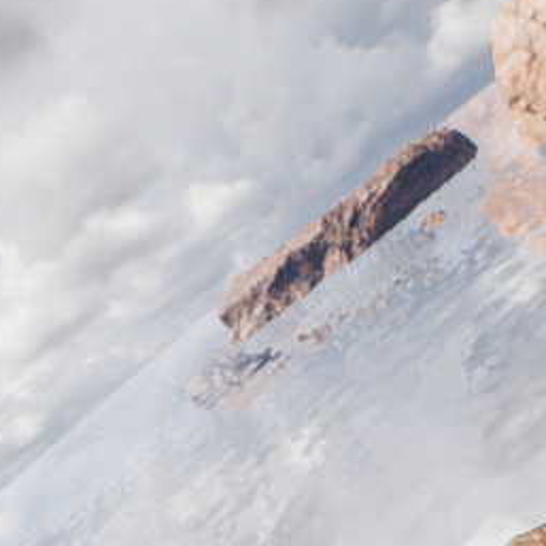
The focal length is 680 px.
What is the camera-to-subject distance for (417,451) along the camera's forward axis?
2463 inches

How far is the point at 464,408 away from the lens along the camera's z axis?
6330 centimetres

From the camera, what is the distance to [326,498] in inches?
2697

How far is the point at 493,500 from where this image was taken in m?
46.1

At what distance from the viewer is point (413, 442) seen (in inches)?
2556

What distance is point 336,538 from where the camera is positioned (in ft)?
193

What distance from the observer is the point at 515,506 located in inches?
1717

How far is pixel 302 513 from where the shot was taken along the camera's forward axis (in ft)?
228

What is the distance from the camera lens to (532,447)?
4868 centimetres
